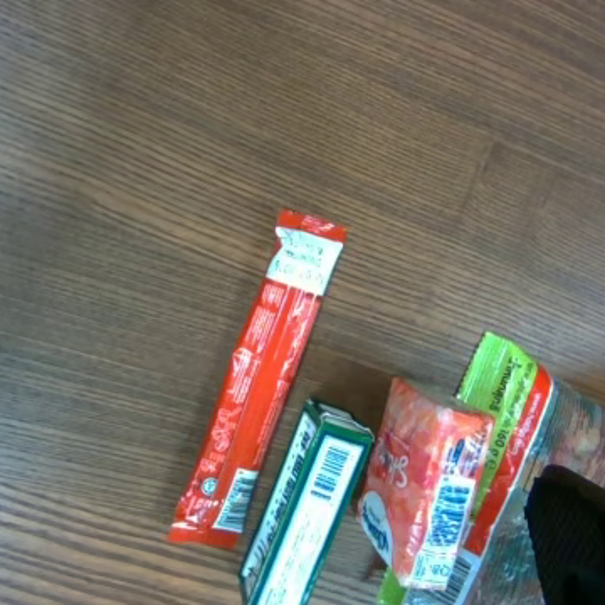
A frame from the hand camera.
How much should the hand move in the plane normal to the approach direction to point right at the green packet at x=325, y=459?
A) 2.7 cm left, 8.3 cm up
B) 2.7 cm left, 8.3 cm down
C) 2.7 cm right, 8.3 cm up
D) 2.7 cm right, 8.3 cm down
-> D
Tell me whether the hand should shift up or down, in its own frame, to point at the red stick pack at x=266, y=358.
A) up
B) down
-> B
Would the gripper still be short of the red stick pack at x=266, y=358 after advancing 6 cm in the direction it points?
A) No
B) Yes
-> B
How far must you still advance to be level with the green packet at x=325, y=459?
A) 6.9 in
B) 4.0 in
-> B
